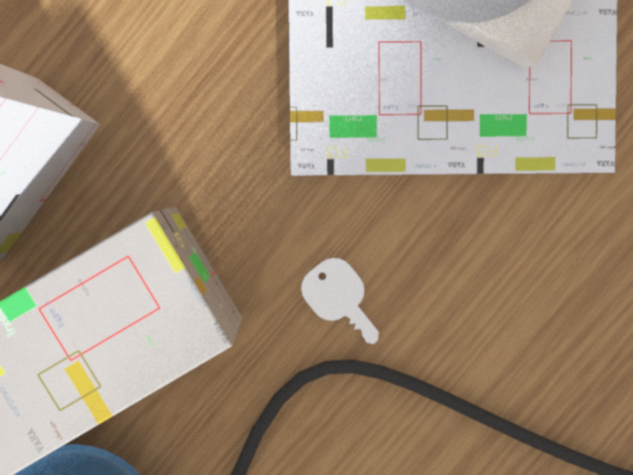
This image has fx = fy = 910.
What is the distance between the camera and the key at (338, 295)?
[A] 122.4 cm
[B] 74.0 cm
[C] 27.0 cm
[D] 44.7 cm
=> D
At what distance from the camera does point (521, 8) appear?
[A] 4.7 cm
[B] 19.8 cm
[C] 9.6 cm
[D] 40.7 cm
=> D
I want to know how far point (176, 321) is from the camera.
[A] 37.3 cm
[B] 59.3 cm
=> A
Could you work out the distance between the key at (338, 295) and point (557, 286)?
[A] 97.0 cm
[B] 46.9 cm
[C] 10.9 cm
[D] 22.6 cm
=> C
